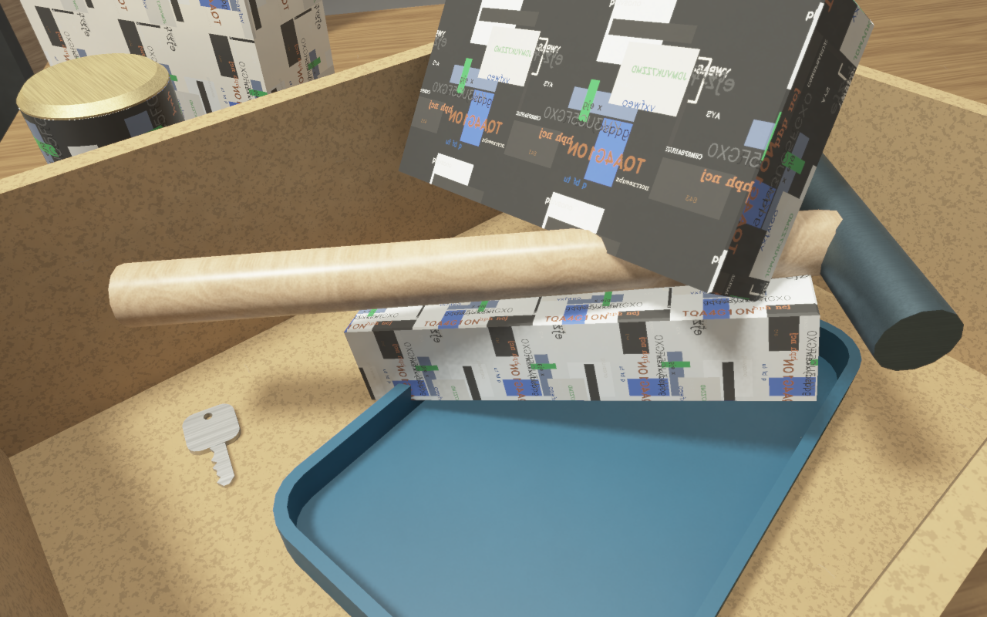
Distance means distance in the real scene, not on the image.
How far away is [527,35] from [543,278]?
0.108 meters

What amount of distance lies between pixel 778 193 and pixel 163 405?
28.4 cm

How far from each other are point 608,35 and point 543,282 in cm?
9.6

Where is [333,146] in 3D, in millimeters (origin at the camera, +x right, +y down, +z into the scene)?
(-78, -79, 328)

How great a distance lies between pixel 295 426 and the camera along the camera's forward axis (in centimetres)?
31.2

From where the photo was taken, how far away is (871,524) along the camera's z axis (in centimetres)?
27.2

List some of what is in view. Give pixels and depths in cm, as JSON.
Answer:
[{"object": "tray", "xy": [551, 500], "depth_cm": 27.8}, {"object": "hammer", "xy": [547, 268], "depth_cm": 24.5}]

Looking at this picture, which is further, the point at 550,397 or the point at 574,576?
the point at 550,397

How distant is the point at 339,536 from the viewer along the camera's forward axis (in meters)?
0.267

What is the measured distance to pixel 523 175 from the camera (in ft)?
0.906

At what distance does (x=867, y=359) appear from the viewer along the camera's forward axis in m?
0.339

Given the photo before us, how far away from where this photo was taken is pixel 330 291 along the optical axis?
0.248m

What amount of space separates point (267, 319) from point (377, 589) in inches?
6.43

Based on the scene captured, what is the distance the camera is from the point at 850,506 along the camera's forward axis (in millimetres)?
278

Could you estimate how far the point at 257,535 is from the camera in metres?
0.271

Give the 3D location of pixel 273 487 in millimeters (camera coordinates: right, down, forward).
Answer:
(-94, 76, 288)

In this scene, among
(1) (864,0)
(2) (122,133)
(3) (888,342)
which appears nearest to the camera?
(3) (888,342)
